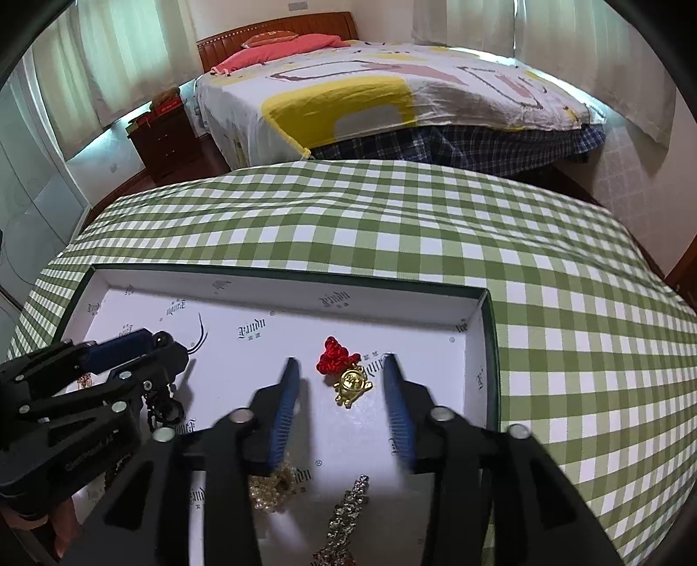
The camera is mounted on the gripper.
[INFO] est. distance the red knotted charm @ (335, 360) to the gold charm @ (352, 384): 0.6 inches.
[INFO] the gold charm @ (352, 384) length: 0.8 inches.
